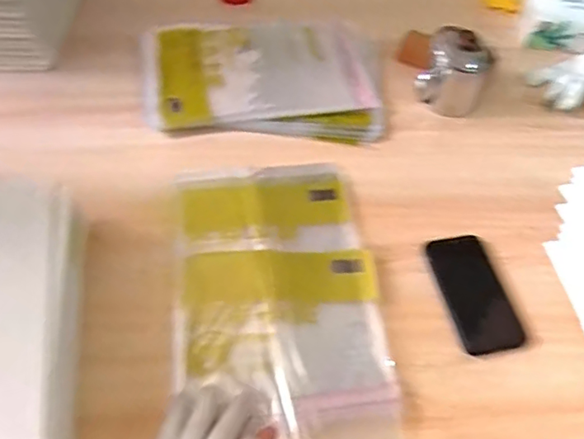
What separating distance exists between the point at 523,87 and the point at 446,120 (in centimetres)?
15.1

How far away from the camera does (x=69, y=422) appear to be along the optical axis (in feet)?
1.727

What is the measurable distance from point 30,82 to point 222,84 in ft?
1.076

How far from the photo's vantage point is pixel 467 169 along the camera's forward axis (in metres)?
0.776

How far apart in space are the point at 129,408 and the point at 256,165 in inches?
13.60

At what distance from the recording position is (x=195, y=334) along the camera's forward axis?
59.8 cm

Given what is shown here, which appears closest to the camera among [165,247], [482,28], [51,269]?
[51,269]

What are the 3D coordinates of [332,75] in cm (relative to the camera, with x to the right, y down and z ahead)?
(6.1, -21.5, 83.2)

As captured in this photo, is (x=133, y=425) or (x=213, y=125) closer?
(x=133, y=425)

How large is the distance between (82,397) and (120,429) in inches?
1.95

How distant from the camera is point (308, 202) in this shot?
0.714 metres

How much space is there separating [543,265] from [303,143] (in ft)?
1.133

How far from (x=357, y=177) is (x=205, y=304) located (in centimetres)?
27.2

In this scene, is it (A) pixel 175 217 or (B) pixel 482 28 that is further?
(B) pixel 482 28

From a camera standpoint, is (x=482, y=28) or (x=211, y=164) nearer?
(x=211, y=164)

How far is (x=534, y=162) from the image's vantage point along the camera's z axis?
774mm

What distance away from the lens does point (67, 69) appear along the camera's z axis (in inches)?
36.54

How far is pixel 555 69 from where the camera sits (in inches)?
34.38

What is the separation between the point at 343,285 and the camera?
0.645 metres

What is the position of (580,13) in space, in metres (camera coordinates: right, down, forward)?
(0.453, -0.323, 0.875)

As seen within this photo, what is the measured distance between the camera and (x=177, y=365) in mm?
586

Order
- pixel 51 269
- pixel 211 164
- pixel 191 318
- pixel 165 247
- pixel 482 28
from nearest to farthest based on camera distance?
pixel 51 269 → pixel 191 318 → pixel 165 247 → pixel 211 164 → pixel 482 28

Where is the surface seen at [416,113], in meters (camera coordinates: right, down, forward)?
(0.186, -0.158, 0.828)
